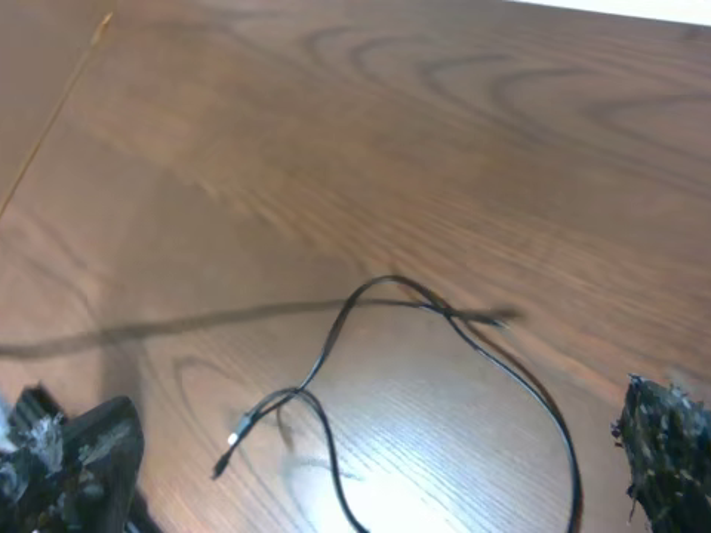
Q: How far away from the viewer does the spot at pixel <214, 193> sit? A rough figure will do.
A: The camera sees the spot at pixel <214, 193> at a depth of 67 cm.
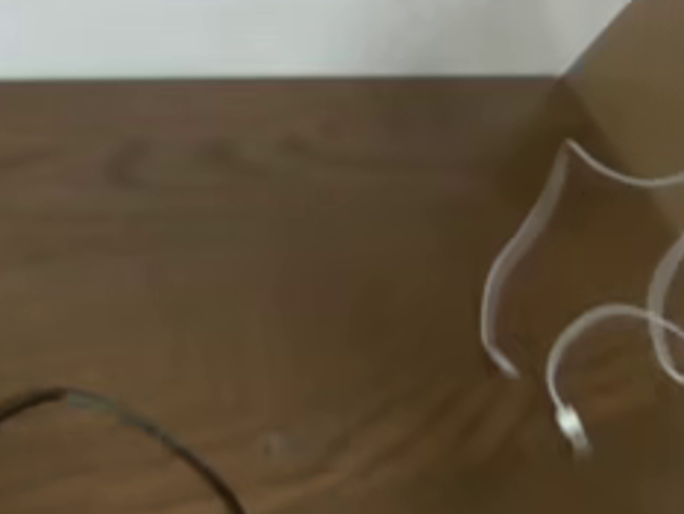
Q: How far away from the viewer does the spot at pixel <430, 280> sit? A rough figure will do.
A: The camera sees the spot at pixel <430, 280> at a depth of 75 cm.
